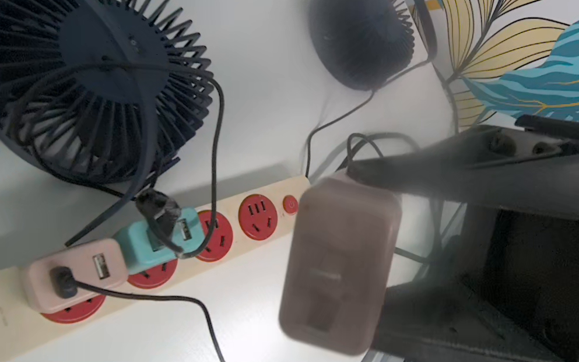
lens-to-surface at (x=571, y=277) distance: 4.6 inches
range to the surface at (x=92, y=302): 10.4 inches
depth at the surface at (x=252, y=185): 15.1 inches
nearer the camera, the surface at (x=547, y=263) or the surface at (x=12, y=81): the surface at (x=547, y=263)
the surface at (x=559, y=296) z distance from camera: 4.8 inches
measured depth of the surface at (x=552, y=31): 21.0 inches
